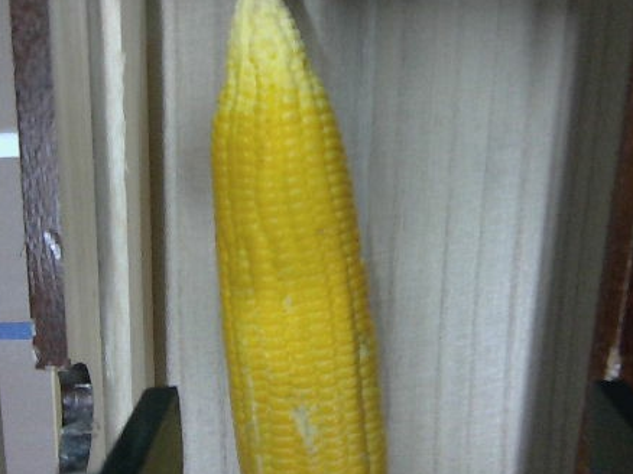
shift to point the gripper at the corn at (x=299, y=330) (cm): left by 2 / up by 0
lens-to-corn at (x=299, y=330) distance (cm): 20
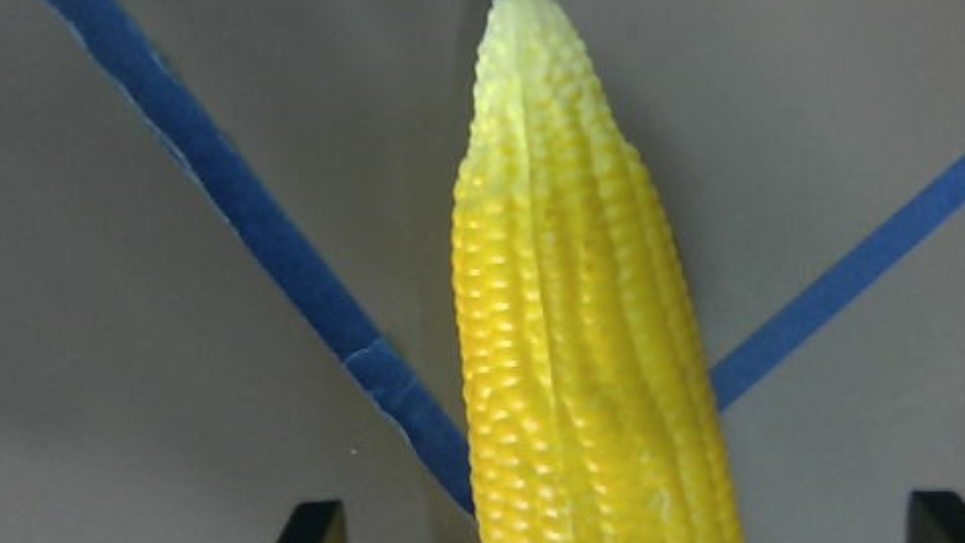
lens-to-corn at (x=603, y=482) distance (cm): 16
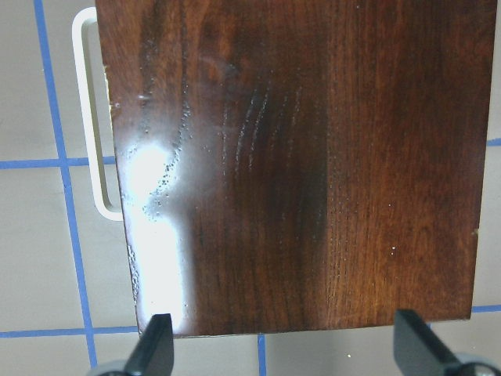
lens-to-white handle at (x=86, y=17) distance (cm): 30
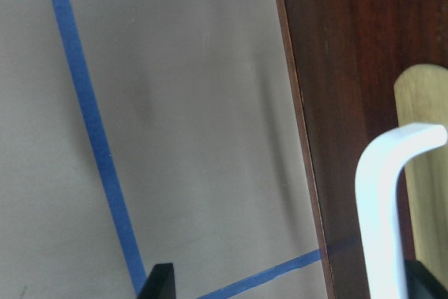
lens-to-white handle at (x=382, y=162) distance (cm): 13
